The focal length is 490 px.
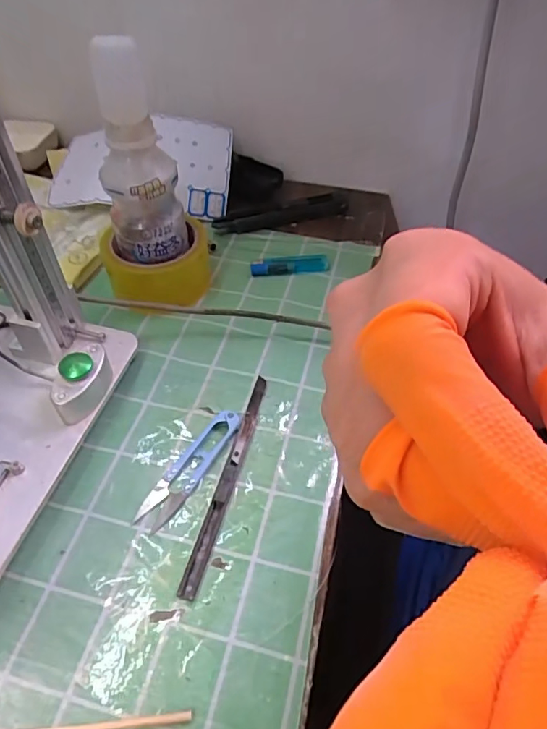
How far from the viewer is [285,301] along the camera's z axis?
463mm

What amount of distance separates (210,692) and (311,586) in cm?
7.9

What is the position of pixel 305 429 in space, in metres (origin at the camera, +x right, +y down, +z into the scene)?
(0.025, 0.050, 0.379)

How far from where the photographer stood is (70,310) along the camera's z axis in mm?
397

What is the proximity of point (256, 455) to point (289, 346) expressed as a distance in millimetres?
112

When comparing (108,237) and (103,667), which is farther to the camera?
(108,237)

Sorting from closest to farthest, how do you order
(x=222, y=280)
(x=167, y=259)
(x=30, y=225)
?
(x=30, y=225), (x=167, y=259), (x=222, y=280)

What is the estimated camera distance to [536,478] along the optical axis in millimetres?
85

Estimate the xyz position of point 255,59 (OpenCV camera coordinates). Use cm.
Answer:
(-1.9, -30.8, 49.6)

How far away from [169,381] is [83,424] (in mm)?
77

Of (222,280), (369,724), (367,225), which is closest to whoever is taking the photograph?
(369,724)

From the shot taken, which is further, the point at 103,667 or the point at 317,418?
the point at 317,418

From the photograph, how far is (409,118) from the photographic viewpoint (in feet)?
2.000

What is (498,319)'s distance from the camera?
136 mm

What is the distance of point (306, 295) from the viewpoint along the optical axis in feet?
1.556

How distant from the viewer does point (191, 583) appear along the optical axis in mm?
302

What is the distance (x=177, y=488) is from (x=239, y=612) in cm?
9.2

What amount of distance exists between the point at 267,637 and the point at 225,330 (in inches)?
9.82

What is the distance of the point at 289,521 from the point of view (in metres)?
0.330

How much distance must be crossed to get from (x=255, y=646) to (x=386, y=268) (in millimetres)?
242

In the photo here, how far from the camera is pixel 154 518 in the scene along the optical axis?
0.331 meters

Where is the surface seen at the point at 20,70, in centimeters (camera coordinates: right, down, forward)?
(-30.1, -35.0, 58.5)
